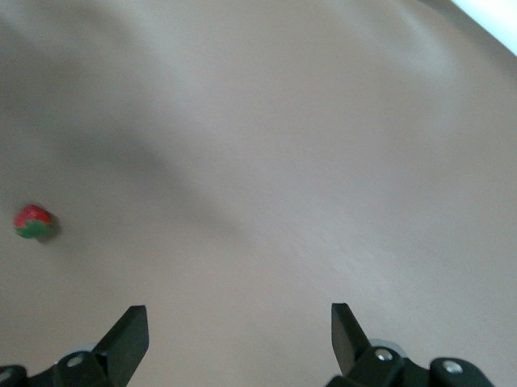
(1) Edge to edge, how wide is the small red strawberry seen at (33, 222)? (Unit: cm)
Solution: 3.4 cm
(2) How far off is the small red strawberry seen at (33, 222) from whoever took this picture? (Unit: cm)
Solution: 32.1 cm
